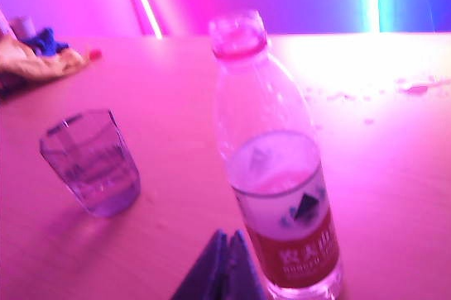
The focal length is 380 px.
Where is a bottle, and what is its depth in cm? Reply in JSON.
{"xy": [277, 177], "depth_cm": 22.8}
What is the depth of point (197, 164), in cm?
49.1
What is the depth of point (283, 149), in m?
0.227
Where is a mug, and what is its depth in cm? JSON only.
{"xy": [91, 162], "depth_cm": 39.8}
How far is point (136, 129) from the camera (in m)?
0.609
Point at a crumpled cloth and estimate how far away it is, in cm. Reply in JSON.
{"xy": [29, 55], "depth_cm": 92.5}
